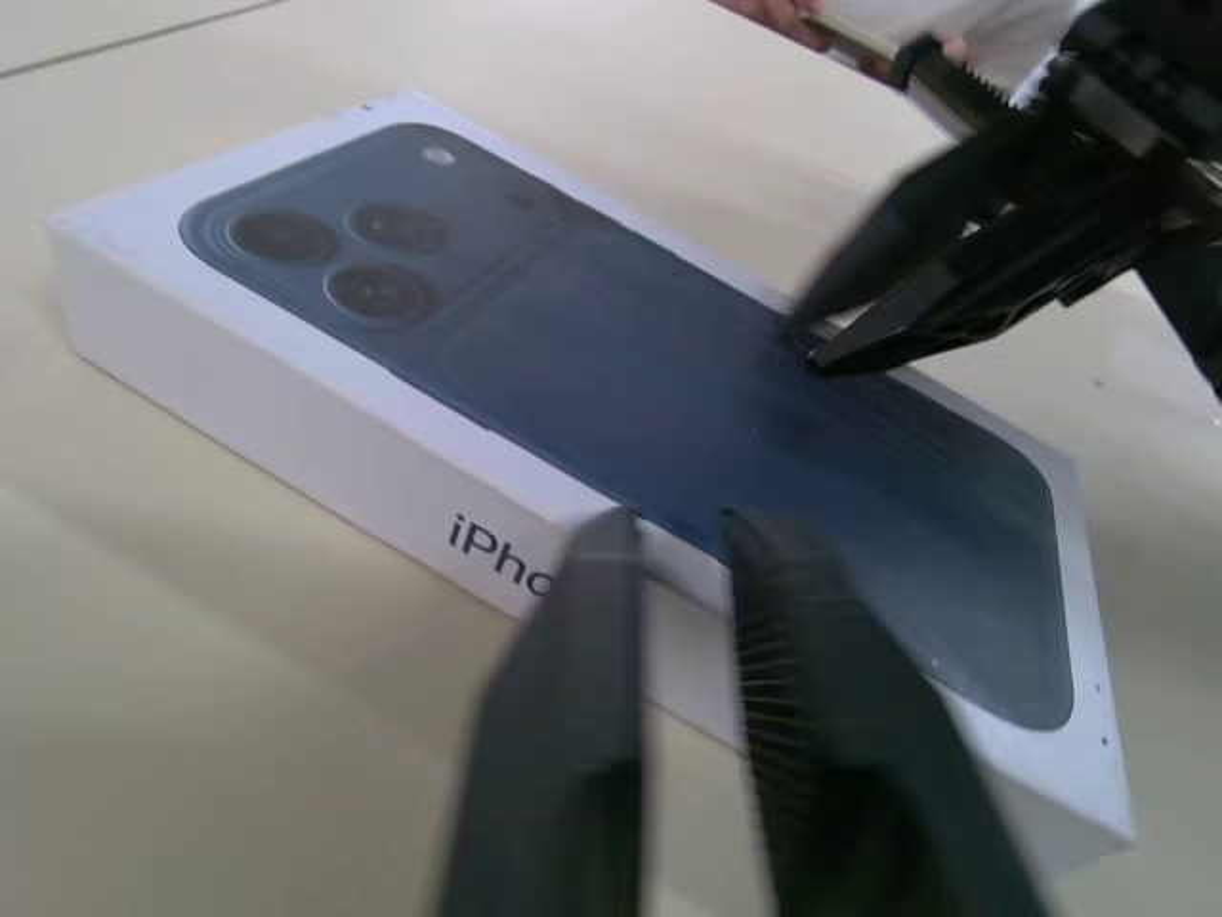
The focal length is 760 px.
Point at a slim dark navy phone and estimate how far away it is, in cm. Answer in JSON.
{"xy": [499, 295], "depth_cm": 13.5}
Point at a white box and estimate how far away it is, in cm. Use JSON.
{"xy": [197, 342], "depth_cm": 11.3}
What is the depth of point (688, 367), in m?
0.142
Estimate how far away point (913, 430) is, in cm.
15.6
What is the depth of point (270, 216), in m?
0.128
